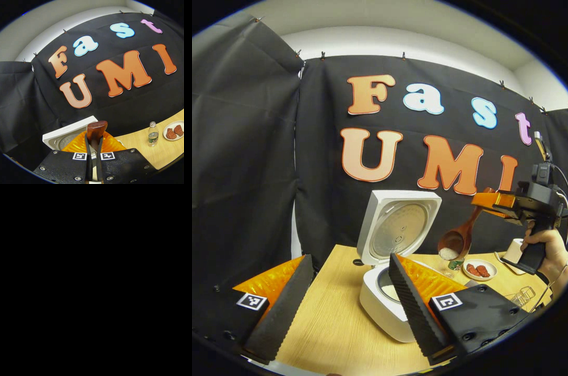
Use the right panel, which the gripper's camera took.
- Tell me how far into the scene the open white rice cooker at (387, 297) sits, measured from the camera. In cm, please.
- ~31.2 cm
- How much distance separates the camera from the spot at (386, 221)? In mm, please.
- ~385 mm
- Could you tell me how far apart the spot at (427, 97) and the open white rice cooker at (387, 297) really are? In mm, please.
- ~1029 mm
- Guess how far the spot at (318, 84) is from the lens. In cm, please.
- ~80.7 cm
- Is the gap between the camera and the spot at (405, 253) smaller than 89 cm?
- yes
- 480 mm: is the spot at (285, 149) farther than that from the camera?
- yes
